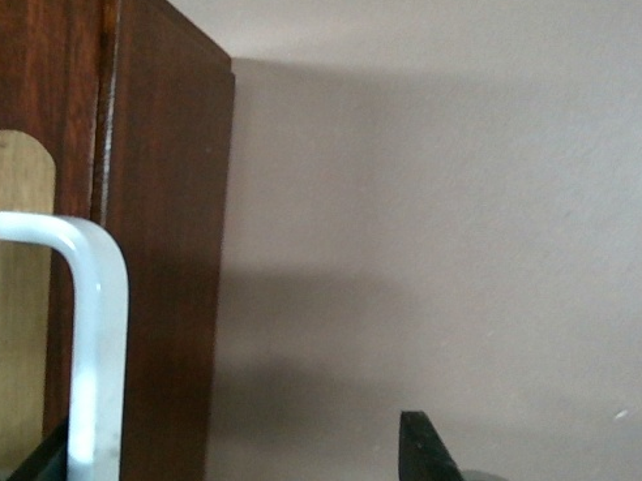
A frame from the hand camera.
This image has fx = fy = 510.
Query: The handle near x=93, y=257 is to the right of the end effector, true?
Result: no
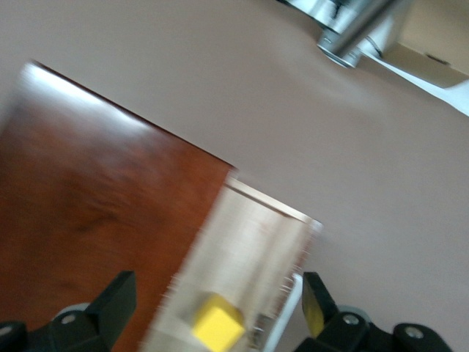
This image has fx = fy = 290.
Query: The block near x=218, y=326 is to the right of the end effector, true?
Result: no
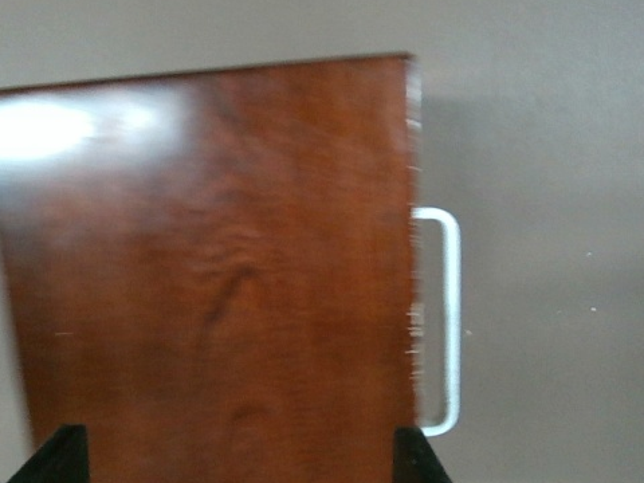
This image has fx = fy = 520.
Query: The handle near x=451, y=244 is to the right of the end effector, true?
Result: yes
